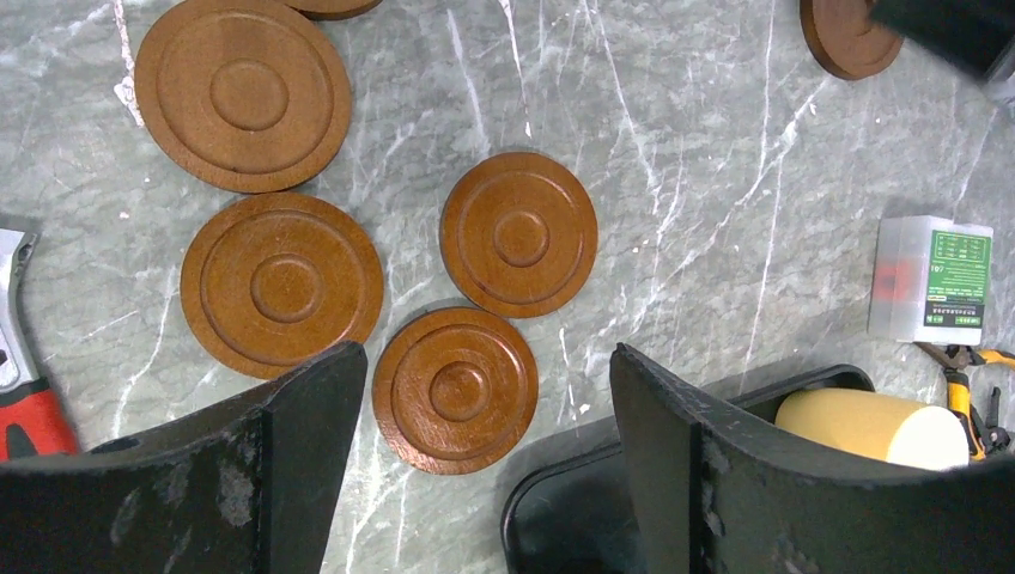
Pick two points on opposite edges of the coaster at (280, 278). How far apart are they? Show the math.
Actual span ≈ 10.8 cm
Opposite edges: (185, 317), (370, 244)
Span in the image = sqrt((370 - 185)^2 + (317 - 244)^2) = 199 px
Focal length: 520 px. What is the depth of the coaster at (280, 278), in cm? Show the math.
Depth = focal length * actual span / span in the image = 520 * 10.8 / 199 = 28.2 cm
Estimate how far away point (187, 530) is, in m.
0.065
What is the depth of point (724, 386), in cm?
41.6
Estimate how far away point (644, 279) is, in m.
0.387
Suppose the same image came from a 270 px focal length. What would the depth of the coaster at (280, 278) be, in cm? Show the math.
Depth = focal length * actual span / span in the image = 270 * 10.8 / 199 = 14.7 cm
